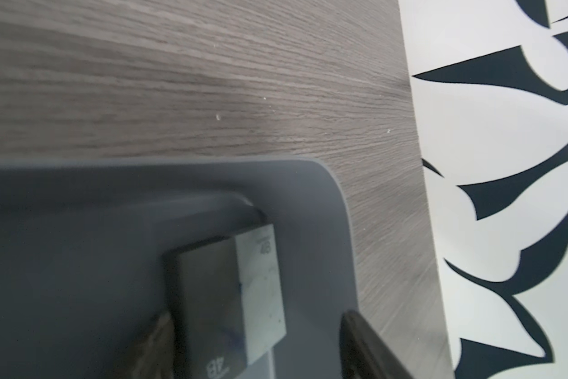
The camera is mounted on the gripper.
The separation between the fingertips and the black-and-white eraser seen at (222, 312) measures 11 millimeters.
